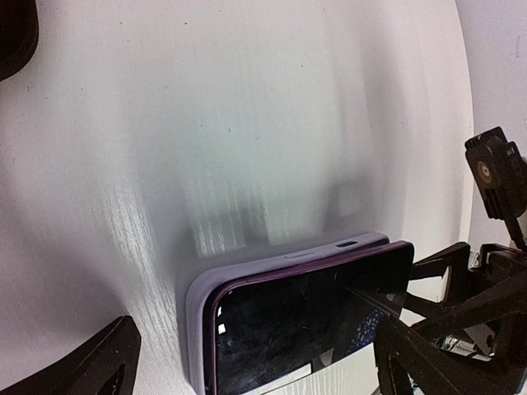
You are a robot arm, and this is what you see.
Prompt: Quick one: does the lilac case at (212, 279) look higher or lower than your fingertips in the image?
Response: higher

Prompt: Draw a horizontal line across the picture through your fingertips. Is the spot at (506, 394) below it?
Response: yes

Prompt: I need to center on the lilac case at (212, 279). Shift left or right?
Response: left

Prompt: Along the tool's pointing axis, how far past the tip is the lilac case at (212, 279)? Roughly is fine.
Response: 2cm

